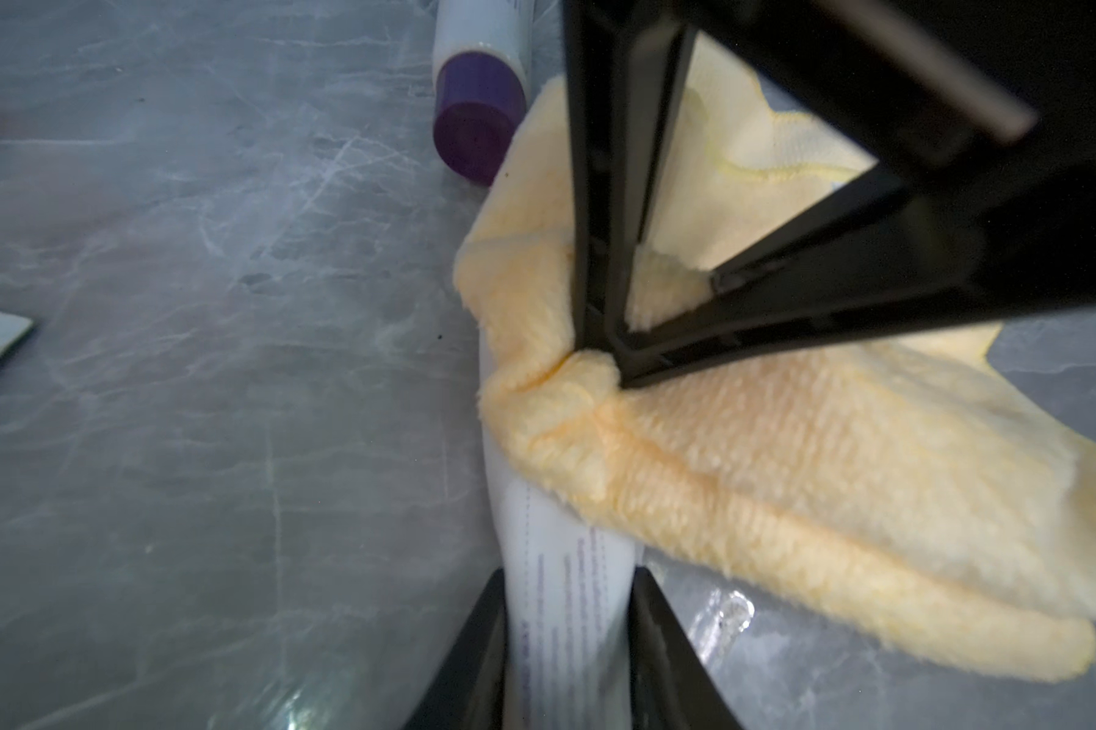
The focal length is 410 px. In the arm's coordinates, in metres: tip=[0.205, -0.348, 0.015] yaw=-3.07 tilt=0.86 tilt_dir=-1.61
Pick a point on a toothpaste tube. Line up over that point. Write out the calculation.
Toothpaste tube: at (572, 634)
Going straight down, the gripper lands at: (577, 591)
Gap right in the picture: about -0.003 m
Gap up in the picture: about -0.005 m
Picture right, in the arm's axes = (cos(yaw), sin(yaw)) = (cos(-3.07), sin(-3.07)) = (-0.997, -0.072)
Picture up, in the arm's axes = (-sin(yaw), cos(yaw)) = (0.072, -0.997)
Move = gap right * picture right + gap up * picture up = -0.003 * (-0.997, -0.072) + (-0.005) * (0.072, -0.997) = (0.003, 0.005) m
New position = tip + move = (0.205, -0.348) + (0.003, 0.005) = (0.208, -0.343) m
Distance to move = sqrt(0.003^2 + 0.005^2) = 0.006 m
Lined up before moving (within 0.02 m)? 0.006 < 0.02, so yes
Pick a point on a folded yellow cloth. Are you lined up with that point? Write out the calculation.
Folded yellow cloth: at (794, 457)
Going straight down, the gripper lands at: (577, 591)
Gap right in the picture: about 0.036 m
Gap up in the picture: about 0.024 m
Picture right, in the arm's axes = (cos(yaw), sin(yaw)) = (cos(-3.07), sin(-3.07)) = (-0.997, -0.072)
Picture up, in the arm's axes = (-sin(yaw), cos(yaw)) = (0.072, -0.997)
Move = gap right * picture right + gap up * picture up = 0.036 * (-0.997, -0.072) + 0.024 * (0.072, -0.997) = (-0.034, -0.027) m
New position = tip + move = (0.205, -0.348) + (-0.034, -0.027) = (0.171, -0.375) m
Distance to move = sqrt((-0.034)^2 + (-0.027)^2) = 0.043 m
Lined up (within 0.02 m)? 0.043 >= 0.02, so no
